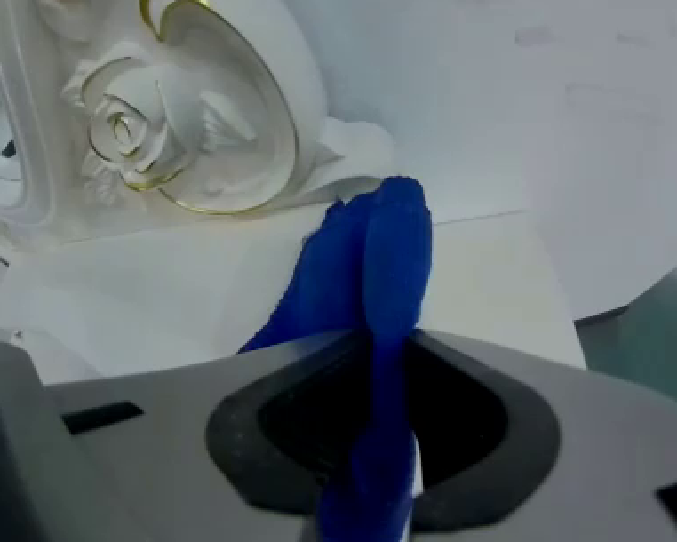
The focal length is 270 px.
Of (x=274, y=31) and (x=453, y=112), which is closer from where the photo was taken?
(x=274, y=31)

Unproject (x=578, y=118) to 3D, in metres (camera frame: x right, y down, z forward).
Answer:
(0.167, -0.099, 0.121)

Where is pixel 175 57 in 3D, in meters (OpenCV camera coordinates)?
(-0.076, -0.086, 0.086)

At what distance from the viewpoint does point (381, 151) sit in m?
0.145

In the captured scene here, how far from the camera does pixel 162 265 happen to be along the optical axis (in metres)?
0.207

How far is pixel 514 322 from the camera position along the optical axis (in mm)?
187

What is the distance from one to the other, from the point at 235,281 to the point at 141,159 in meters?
0.093

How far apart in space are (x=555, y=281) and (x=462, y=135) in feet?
0.485

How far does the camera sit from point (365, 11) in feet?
0.305

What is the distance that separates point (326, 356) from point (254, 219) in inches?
5.06

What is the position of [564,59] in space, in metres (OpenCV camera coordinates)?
(0.131, -0.118, 0.090)

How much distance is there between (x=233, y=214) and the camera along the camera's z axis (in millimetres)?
177

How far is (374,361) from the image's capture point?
0.109 metres

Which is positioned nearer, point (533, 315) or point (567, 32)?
point (567, 32)

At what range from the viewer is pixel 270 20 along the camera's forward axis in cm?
7.6

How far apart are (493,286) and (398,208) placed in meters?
0.143

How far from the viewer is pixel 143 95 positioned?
0.098 meters

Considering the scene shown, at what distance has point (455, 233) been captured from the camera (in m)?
0.232

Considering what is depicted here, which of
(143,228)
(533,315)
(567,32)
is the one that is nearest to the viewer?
(567,32)

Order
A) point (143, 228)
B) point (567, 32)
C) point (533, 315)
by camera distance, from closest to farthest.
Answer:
point (567, 32) < point (533, 315) < point (143, 228)

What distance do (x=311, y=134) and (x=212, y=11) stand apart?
69 millimetres

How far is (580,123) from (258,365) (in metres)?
0.238

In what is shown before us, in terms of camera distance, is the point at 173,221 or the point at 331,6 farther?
the point at 173,221
